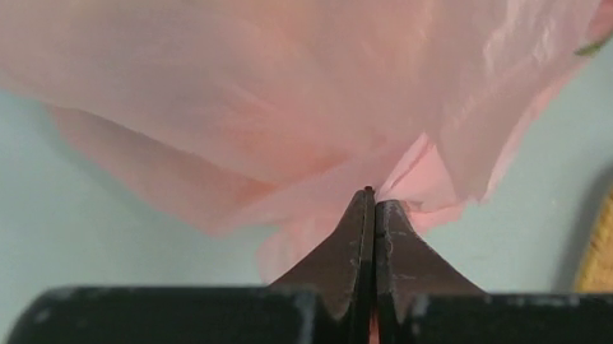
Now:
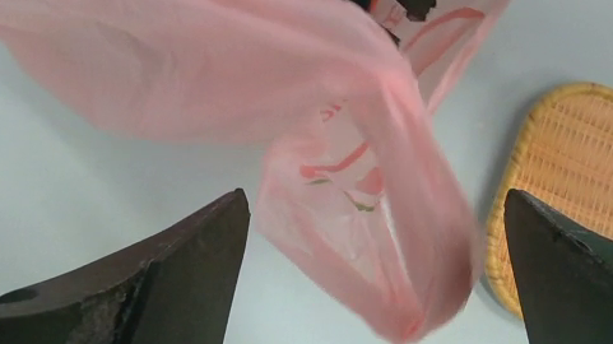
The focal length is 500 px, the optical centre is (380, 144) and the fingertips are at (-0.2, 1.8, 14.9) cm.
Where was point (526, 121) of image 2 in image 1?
[607, 202]
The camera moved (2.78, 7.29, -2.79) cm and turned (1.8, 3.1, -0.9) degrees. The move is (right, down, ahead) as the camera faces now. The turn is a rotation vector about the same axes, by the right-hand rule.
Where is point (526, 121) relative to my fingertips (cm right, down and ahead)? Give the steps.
Same point in image 1: (607, 202)
Lens distortion: small
With the camera's turn undone = (607, 202) rotated by (-1.8, -3.1, 0.9) degrees = (575, 220)
Disparity in y = 220 − 121 = 99 px
Pixels from centre = 220 − 144 = 76 px
Depth = (focal length × move down − pixels from centre × move ahead) / disparity = (500 × 7.29 − 76 × (-2.79)) / 99 = (3645 − (-212.04)) / 99 = 3857.04 / 99 = 39.0 cm
Right of the camera = (x − centre x) × depth / focal length = (526 − 380) × 39.0 / 500 = 11.4 cm
Down from the camera = (y − centre y) × depth / focal length = (121 − 144) × 39.0 / 500 = -1.8 cm
From the fingertips = (right, down, depth) − fingertips = (11.4, -1.8, 39.0) − (-0.2, 1.8, 14.9) = (11.6, -3.6, 24.1) cm
Between the fingers? no
